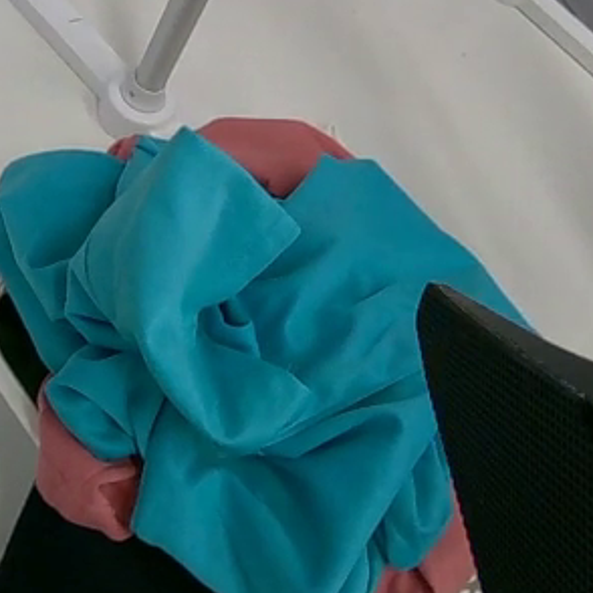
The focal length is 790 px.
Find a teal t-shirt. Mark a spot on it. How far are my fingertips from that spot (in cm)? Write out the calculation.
Where the fingertips would meet: at (184, 299), depth ≈ 14.9 cm
Teal t-shirt: at (249, 362), depth ≈ 34.3 cm
Forward = object depth - fingertip depth = 34.3 - 14.9 = 19.4 cm
Right of the fingertips ≈ 2.6 cm
Down from the fingertips ≈ 5.0 cm
Distance = √(forward² + right² + down²) = √(19.4² + 2.6² + 5.0²) = 20.2 cm
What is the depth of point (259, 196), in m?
0.335
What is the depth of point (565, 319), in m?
0.652
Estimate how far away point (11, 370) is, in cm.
39.5
